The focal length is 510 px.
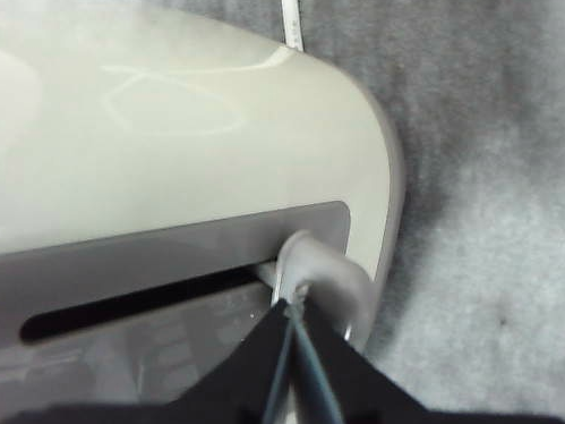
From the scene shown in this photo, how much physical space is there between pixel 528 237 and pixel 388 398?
0.101m

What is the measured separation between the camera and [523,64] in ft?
0.509

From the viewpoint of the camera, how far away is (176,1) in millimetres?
301

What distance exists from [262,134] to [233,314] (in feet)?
0.169

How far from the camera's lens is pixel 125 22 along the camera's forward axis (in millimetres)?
184

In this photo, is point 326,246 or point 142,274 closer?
point 142,274

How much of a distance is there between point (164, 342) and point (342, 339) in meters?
0.051

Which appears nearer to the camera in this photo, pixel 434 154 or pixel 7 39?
pixel 7 39

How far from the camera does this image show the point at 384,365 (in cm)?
21.4

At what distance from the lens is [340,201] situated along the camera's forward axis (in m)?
0.161

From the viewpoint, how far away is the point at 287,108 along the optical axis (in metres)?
0.156

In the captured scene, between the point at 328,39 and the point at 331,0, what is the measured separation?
0.015 m

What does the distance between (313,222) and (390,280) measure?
0.216 ft

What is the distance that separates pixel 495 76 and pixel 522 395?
10.6 cm

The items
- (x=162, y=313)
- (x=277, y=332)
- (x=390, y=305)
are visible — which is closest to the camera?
(x=277, y=332)

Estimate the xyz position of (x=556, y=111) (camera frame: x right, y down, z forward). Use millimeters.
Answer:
(82, -30, 150)

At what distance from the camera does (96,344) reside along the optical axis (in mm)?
120

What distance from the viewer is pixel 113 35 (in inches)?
6.14

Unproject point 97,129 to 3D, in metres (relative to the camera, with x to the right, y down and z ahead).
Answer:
(-0.042, -0.019, 0.119)

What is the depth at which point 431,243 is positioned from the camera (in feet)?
0.617

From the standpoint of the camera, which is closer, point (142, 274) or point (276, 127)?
point (142, 274)

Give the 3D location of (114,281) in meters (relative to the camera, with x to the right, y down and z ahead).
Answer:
(-0.037, 0.016, 0.117)

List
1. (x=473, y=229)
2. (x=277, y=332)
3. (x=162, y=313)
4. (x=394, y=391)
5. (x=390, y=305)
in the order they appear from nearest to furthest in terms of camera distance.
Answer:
(x=394, y=391) < (x=277, y=332) < (x=162, y=313) < (x=473, y=229) < (x=390, y=305)
